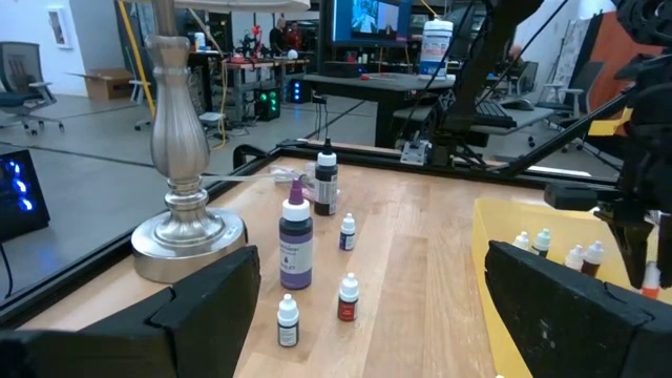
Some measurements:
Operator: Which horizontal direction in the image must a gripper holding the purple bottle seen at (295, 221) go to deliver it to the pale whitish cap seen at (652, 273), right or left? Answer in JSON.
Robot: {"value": "right"}
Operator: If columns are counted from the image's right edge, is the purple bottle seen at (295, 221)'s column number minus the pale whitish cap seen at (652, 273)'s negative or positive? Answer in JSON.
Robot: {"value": "positive"}
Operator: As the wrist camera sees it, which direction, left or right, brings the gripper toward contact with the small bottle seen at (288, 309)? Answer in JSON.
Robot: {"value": "left"}
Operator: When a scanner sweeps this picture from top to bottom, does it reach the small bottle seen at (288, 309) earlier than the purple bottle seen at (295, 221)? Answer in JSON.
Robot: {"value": "no"}
